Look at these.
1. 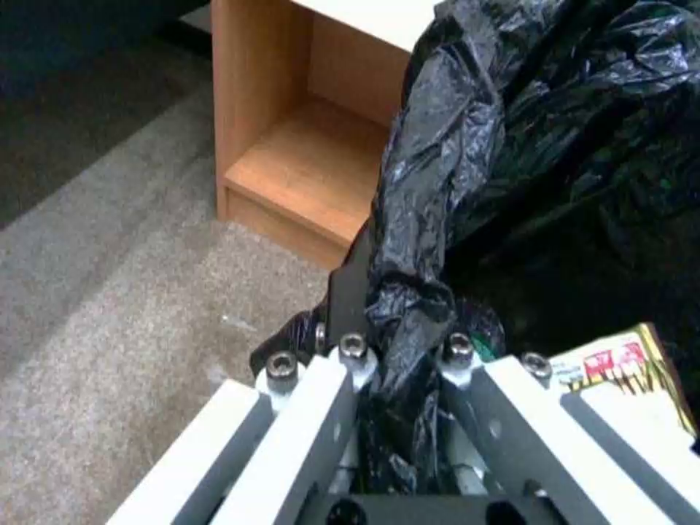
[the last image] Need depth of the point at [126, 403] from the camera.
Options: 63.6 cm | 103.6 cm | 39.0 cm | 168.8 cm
39.0 cm
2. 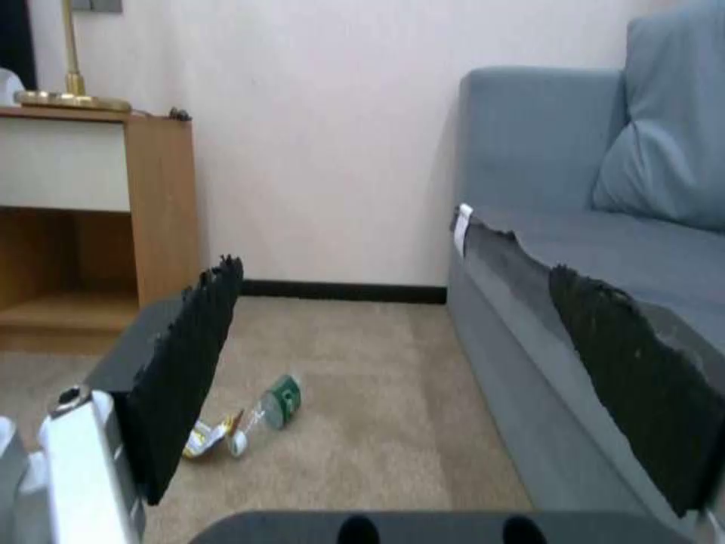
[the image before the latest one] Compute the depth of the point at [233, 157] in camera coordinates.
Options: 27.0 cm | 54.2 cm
54.2 cm
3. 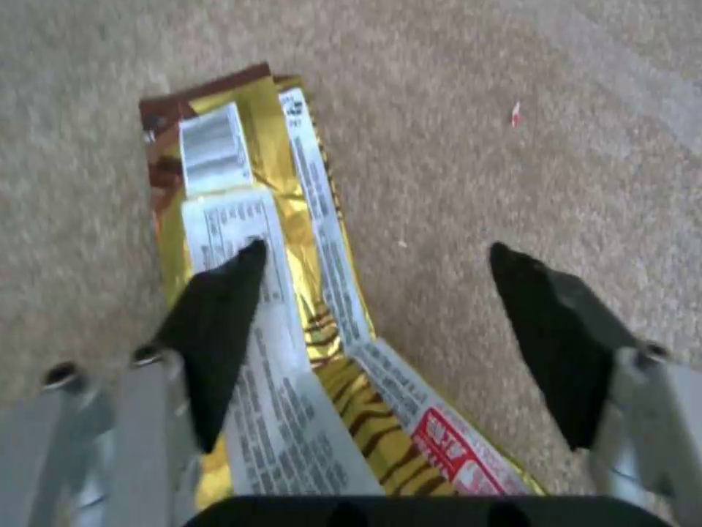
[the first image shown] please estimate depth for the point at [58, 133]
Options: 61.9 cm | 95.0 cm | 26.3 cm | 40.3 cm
61.9 cm
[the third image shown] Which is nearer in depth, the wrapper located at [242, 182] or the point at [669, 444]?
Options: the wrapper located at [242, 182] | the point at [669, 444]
the point at [669, 444]
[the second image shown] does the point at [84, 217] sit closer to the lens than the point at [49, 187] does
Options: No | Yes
No
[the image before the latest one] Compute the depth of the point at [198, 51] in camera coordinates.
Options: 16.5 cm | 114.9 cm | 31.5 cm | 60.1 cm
114.9 cm
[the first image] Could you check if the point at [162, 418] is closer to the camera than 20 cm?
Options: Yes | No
No
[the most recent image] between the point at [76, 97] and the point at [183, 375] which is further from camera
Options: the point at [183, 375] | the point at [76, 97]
the point at [76, 97]
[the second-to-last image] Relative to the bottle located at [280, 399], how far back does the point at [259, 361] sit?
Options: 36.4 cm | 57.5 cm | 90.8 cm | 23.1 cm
23.1 cm
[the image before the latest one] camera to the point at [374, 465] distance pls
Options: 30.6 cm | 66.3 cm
66.3 cm
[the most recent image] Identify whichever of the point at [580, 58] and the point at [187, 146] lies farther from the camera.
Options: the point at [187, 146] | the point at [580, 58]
the point at [580, 58]
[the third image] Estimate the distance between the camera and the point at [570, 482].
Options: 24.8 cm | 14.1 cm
14.1 cm
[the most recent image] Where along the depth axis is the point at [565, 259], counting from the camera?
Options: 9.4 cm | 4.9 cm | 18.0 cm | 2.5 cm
18.0 cm
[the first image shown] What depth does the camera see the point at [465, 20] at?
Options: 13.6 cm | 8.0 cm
13.6 cm
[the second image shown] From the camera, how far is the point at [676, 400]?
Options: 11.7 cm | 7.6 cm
7.6 cm
